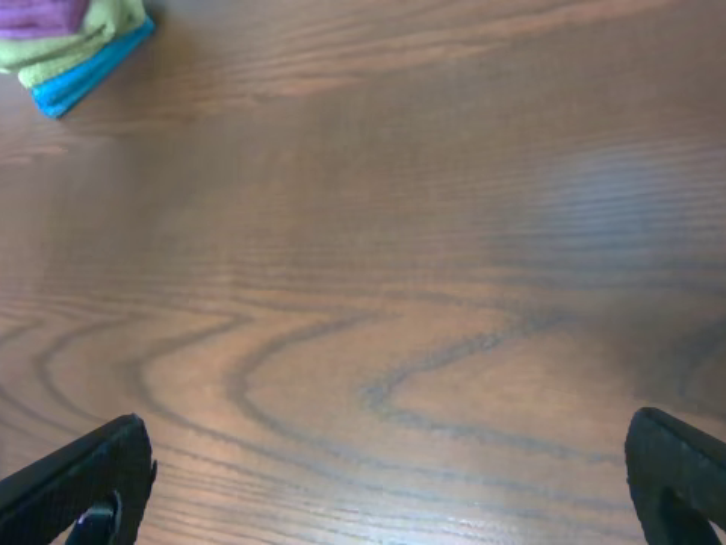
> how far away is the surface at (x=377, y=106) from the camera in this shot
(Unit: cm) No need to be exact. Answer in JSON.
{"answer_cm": 34}
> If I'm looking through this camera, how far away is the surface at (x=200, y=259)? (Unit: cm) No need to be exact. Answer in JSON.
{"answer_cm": 36}
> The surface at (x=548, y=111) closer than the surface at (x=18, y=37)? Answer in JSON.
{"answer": true}
